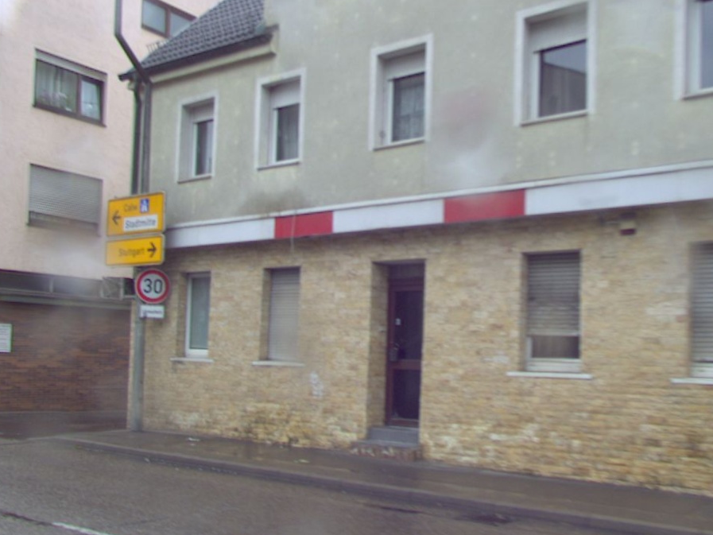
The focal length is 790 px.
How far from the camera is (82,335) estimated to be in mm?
19976

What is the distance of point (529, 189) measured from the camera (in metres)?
9.63

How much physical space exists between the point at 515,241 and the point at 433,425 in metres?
2.61

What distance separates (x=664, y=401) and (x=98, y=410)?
607 inches

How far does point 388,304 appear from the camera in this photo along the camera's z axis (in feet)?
38.5

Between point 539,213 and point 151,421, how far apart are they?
8.18 metres

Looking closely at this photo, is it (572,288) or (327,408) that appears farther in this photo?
(327,408)

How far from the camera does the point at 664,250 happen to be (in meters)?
8.82

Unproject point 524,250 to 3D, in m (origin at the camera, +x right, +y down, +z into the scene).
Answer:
(2.11, -0.20, 9.92)

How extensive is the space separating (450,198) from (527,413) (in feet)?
9.37

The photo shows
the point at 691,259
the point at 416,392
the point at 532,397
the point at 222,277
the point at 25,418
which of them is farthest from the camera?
the point at 25,418

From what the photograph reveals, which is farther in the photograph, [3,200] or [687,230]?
[3,200]

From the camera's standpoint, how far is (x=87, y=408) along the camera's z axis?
19976mm

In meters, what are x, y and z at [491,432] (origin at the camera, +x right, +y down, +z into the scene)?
(1.73, 2.04, 9.95)

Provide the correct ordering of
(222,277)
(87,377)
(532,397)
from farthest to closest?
(87,377)
(222,277)
(532,397)

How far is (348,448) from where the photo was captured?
1129 cm

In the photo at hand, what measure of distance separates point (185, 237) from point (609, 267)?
7.31 m

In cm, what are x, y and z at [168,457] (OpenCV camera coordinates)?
(-324, 319, 1361)

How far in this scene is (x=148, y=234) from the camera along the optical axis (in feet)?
45.2

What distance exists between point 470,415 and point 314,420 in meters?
2.66

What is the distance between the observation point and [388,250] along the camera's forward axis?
11.3 m

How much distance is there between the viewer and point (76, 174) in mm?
19998

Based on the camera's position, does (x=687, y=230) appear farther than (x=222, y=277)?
No
